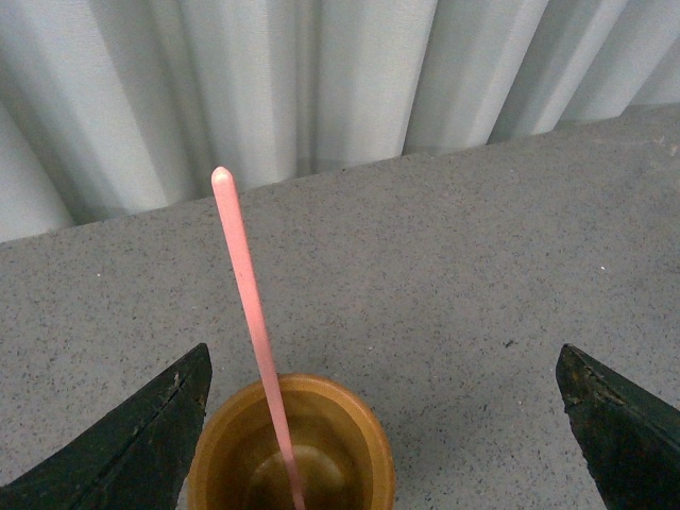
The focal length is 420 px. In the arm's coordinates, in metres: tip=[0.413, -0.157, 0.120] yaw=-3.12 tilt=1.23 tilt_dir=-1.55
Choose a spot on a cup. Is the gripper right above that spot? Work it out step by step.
Cup: pixel (251, 486)
Going straight down, the gripper lands at: (345, 492)
Gap right in the image ≈ -0.047 m
Gap up in the image ≈ 0.000 m
Image right, in the arm's axes = (cos(yaw), sin(yaw)) = (cos(-3.12), sin(-3.12)) = (-1.000, -0.022)
Image up, in the arm's axes = (-sin(yaw), cos(yaw)) = (0.022, -1.000)
Move = gap right * image right + gap up * image up = -0.047 * (-1.000, -0.022) + 0.000 * (0.022, -1.000) = (0.047, 0.001) m
New position = tip + move = (0.413, -0.157) + (0.047, 0.001) = (0.460, -0.156) m
Distance to move = sqrt(0.047^2 + 0.001^2) = 0.047 m
Lined up (within 0.02 m)? 0.047 >= 0.02, so no
